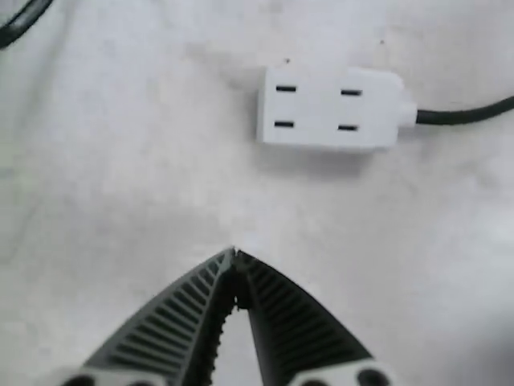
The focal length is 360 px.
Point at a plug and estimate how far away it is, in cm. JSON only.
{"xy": [354, 110], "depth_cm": 13.9}
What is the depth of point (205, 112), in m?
0.142
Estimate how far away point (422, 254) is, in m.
0.159
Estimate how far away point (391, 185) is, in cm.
15.0
